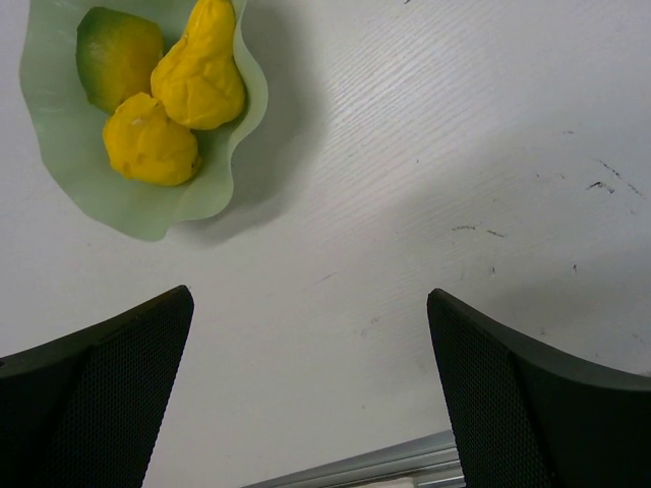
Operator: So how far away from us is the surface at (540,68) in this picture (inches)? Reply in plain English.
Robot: The z-distance from the camera to the surface at (540,68) is 9.8 inches.
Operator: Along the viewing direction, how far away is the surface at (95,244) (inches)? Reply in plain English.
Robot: The surface at (95,244) has a depth from the camera of 16.6 inches.
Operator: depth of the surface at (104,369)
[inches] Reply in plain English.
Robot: The surface at (104,369) appears at a camera distance of 3.6 inches.
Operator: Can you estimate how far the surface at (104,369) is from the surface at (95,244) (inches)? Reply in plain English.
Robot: The direct distance between the surface at (95,244) and the surface at (104,369) works out to 15.1 inches.
